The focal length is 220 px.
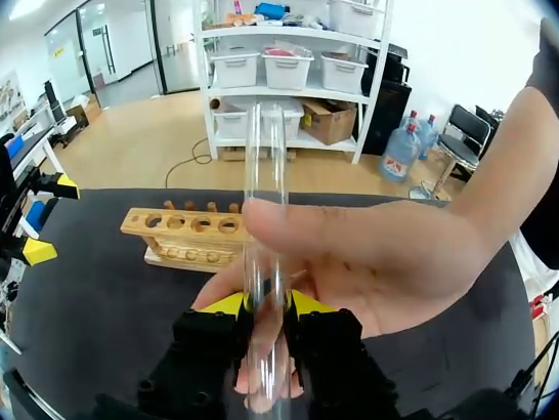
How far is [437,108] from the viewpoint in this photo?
1.577 metres

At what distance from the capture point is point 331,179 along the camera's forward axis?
1543mm

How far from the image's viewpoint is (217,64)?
105.0cm

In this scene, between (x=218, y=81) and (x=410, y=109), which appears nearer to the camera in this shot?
(x=218, y=81)

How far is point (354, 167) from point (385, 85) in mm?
720

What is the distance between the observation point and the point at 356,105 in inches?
59.25

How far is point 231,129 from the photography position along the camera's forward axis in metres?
1.482

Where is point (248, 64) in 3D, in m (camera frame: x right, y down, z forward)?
(-0.182, -0.885, 1.085)

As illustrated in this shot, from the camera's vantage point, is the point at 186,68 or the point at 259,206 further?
the point at 186,68

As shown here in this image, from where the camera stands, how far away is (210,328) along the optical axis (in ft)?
0.220

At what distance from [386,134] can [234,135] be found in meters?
1.253

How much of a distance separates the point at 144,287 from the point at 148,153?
193.5 cm

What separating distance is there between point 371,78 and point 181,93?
271.5cm

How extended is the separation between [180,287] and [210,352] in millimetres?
225

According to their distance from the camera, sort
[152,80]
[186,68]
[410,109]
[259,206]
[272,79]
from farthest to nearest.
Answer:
[152,80] > [186,68] > [410,109] > [272,79] > [259,206]

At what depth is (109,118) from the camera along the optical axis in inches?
92.28

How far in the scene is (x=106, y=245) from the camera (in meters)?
0.277

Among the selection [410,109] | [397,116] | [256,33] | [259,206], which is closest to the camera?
[259,206]

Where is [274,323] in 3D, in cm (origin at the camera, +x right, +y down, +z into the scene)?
(-0.2, 5.2, 9.1)

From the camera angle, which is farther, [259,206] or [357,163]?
[357,163]

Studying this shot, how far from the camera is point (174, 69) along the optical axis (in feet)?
8.260

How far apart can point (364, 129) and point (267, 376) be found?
166.4 centimetres

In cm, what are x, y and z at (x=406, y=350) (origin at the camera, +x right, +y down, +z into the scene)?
(17.1, 18.5, 20.4)
